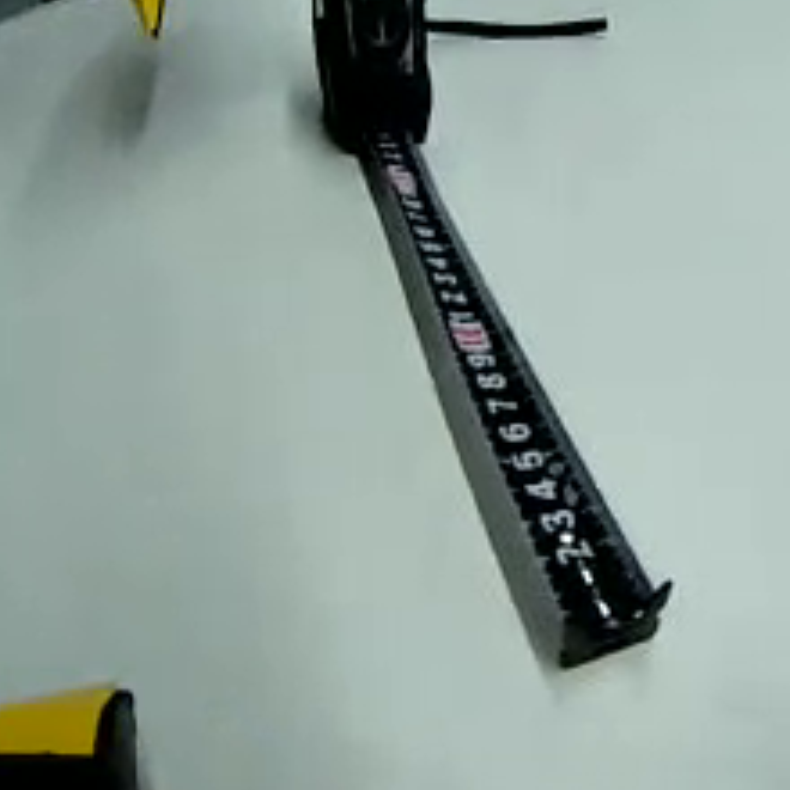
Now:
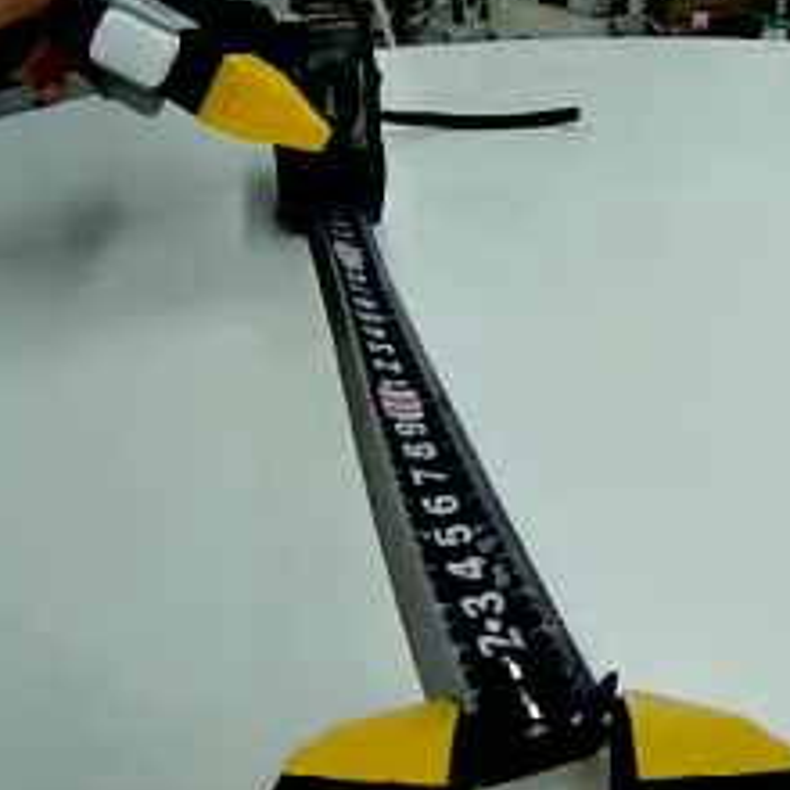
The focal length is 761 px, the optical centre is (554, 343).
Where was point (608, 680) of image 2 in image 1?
[665, 586]
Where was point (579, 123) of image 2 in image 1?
[607, 34]
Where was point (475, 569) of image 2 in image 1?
[549, 490]
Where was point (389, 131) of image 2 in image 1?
[431, 47]
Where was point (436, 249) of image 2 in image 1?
[479, 169]
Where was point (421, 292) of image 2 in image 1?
[469, 218]
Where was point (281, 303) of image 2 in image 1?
[334, 216]
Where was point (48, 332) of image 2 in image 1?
[111, 256]
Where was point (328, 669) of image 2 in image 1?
[422, 577]
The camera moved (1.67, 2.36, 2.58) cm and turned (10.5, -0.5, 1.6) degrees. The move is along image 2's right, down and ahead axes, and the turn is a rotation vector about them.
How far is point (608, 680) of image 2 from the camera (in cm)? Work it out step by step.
In image 1: (665, 586)
Lens distortion: too large to triangulate
Estimated depth: about 12.1 cm
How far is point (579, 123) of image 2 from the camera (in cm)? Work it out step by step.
In image 1: (607, 34)
Lens distortion: too large to triangulate
Estimated depth: about 45.5 cm
